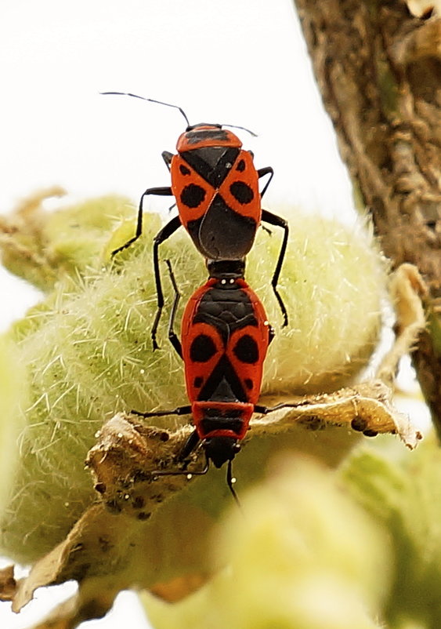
If I'm looking through this camera, how far away is the spot at (366,129)?
=> Maybe 10.3 cm.
If I'm looking through this camera, how far away is the mating firebug pair at pixel (225,292)?
=> Maybe 9.0 cm.
If I'm looking through this camera, how far away is the spot at (270,368)?
=> Maybe 9.3 cm.
If I'm looking through this camera, how far away is the spot at (409,249)?
=> Maybe 10.0 cm.
If I'm looking through this camera, how far away is the spot at (430,31)?
=> Maybe 9.9 cm.
What is the direct line distance between the spot at (430,31) and the mating firebug pair at pixel (225,292)?
=> Around 2.3 cm.
